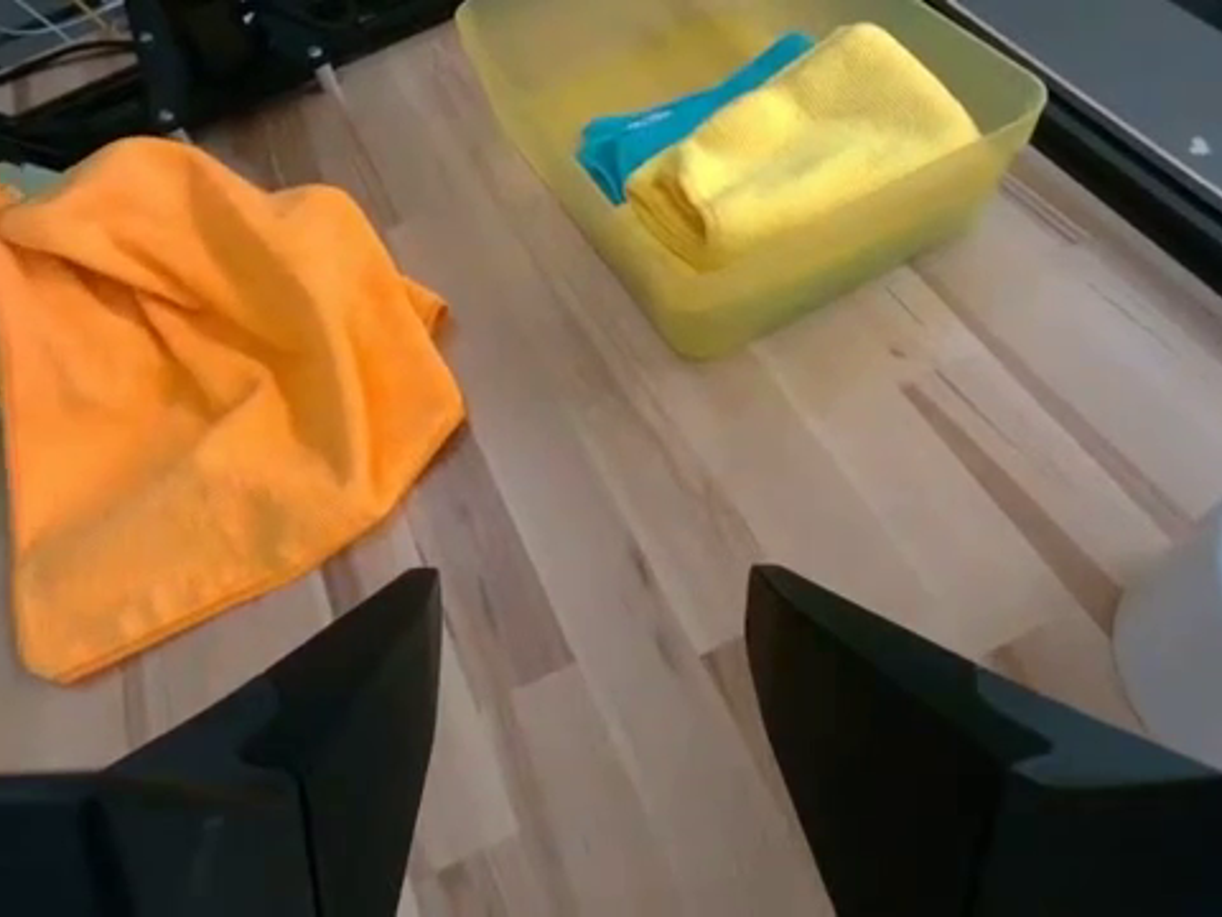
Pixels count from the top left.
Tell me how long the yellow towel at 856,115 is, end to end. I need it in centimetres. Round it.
approx. 14 centimetres

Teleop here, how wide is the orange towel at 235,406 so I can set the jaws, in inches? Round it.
approx. 8 inches

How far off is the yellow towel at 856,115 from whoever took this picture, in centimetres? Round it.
approx. 38 centimetres

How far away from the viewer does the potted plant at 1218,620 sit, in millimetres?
approx. 234 millimetres

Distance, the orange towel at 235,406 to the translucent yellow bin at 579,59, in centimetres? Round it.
approx. 31 centimetres

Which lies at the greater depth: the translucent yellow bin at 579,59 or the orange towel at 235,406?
the translucent yellow bin

